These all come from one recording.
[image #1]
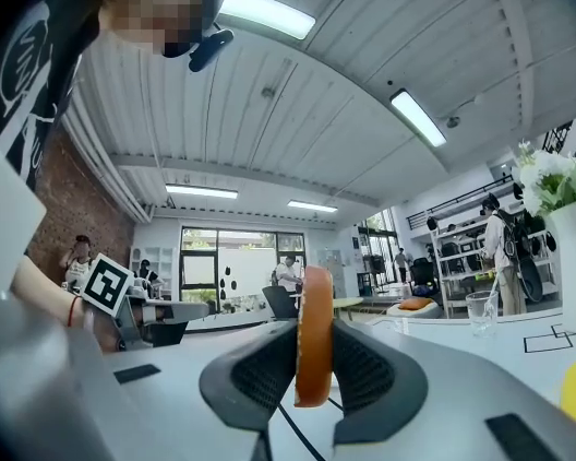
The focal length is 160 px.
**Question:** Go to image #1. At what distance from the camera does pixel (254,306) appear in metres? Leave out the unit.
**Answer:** 4.14

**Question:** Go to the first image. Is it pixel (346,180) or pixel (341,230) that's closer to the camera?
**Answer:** pixel (346,180)

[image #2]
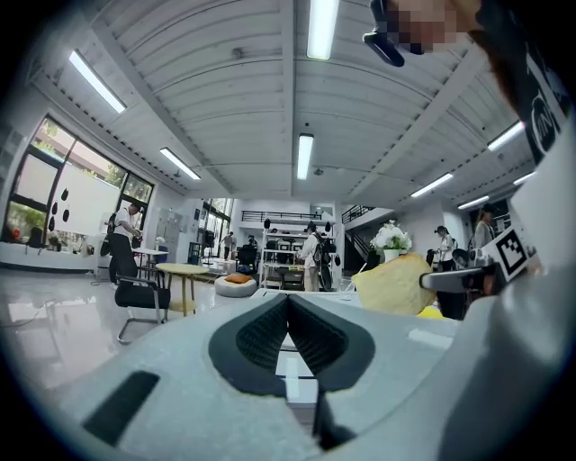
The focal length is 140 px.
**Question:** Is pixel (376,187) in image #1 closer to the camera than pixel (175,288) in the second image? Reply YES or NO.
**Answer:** NO

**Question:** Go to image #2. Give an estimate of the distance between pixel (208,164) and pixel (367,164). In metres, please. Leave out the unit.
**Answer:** 3.61

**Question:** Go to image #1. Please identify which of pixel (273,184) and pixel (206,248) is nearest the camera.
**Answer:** pixel (273,184)

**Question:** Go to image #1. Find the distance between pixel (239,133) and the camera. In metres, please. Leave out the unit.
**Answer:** 2.07

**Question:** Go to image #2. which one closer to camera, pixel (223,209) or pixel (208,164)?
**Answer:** pixel (208,164)

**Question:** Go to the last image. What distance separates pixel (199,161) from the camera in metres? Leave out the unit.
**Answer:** 2.43

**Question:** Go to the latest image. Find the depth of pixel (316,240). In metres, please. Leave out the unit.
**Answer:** 2.47

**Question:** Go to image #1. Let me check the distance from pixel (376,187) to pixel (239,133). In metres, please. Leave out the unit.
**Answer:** 3.01

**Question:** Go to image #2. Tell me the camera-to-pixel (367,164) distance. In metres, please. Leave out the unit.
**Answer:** 2.59

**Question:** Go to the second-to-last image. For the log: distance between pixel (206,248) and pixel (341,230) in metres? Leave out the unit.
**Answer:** 4.01

